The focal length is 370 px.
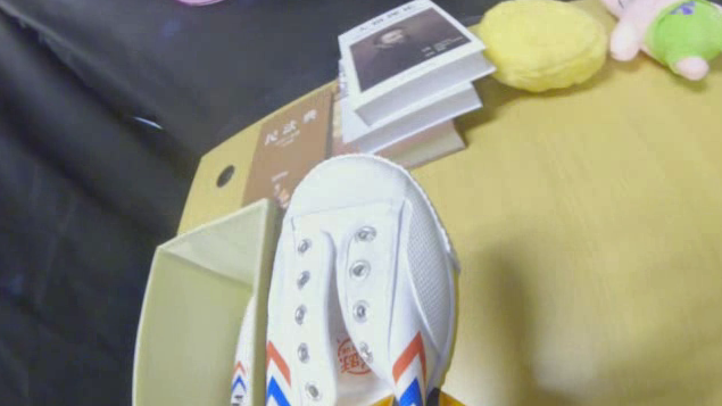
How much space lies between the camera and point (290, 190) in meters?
0.525

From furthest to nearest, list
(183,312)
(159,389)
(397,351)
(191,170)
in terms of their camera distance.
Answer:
(191,170) → (183,312) → (159,389) → (397,351)

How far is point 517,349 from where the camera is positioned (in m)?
0.288

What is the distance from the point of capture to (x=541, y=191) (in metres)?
0.363

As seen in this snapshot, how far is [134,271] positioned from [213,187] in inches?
14.35

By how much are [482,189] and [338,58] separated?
0.613 metres

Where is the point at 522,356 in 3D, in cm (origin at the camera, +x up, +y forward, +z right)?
(-15.4, 28.1, 14.1)

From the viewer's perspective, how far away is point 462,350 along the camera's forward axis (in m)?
0.316

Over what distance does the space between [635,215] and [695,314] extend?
126mm

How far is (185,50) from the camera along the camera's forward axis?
0.783 m

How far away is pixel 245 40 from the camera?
78.3 cm

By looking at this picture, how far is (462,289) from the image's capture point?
0.354m

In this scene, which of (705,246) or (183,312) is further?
(183,312)

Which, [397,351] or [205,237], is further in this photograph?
[205,237]

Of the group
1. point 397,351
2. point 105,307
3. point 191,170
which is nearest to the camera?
point 397,351

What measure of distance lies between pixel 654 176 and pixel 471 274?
0.231 meters

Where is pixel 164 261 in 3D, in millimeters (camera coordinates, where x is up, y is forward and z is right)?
(-67, 389, -232)

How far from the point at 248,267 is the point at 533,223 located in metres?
0.323

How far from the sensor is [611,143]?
343 millimetres

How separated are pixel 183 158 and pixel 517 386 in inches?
42.51

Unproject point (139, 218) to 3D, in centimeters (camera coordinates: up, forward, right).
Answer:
(-2.4, 90.2, -61.5)

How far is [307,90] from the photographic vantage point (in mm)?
916
